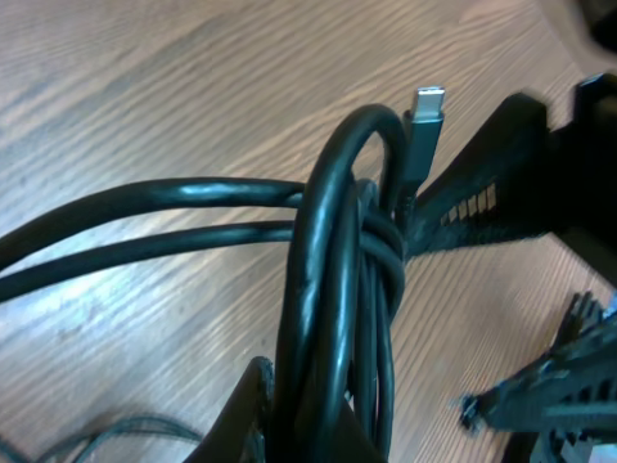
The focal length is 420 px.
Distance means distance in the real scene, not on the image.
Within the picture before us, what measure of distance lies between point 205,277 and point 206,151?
0.101 metres

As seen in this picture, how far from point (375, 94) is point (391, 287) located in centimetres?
37.8

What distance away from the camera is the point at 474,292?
1.451 feet

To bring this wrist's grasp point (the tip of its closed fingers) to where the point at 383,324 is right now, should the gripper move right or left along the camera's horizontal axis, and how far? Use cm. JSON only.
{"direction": "right", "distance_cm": 2.4}

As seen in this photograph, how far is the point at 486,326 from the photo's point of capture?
0.437 m

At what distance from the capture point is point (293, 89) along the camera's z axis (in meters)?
0.393

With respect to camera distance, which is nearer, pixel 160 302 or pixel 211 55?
pixel 160 302

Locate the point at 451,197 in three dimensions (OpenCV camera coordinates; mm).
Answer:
(56, -13, 165)

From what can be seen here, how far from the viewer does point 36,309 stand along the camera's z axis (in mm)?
243

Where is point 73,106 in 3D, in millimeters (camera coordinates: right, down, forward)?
(-164, -88, 286)

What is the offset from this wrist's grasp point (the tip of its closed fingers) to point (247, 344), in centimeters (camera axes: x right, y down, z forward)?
(-4.1, 4.8, 20.8)

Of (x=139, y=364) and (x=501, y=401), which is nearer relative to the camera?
(x=501, y=401)

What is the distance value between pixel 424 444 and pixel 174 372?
0.225 m

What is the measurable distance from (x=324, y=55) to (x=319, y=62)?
0.013 metres

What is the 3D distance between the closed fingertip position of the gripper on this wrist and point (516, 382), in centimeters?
6.2

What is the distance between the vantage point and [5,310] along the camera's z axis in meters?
0.235

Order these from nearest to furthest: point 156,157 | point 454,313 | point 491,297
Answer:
point 156,157
point 454,313
point 491,297

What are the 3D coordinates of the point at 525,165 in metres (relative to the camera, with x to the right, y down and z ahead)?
(0.085, -0.026, 0.166)

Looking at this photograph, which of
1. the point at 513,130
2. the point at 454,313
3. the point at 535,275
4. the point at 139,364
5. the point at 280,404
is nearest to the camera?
the point at 280,404

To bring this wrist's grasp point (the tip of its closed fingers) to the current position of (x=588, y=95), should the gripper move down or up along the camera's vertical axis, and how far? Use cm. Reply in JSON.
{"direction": "up", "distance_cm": 8.5}

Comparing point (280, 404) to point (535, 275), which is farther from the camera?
point (535, 275)

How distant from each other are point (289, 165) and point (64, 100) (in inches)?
6.98

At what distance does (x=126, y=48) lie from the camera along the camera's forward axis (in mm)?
318

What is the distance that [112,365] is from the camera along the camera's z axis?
25.5cm

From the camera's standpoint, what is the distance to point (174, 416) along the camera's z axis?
0.266 meters

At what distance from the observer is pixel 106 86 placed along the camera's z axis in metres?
0.302

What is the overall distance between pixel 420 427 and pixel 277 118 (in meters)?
0.297
